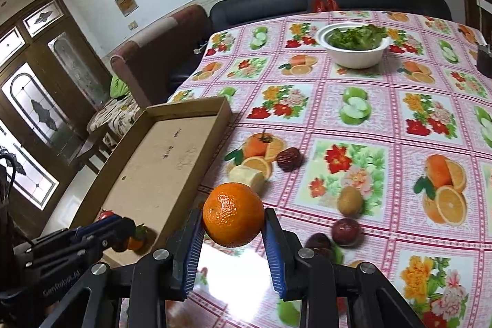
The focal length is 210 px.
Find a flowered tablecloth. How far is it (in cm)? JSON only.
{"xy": [398, 116], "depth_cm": 22.3}
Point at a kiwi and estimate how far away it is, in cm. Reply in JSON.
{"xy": [350, 200], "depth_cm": 17.1}
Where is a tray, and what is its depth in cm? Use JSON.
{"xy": [157, 164], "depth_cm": 34.2}
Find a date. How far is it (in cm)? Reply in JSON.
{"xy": [288, 159], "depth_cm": 23.8}
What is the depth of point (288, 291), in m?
0.062
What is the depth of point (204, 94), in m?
0.454
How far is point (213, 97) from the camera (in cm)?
35.1
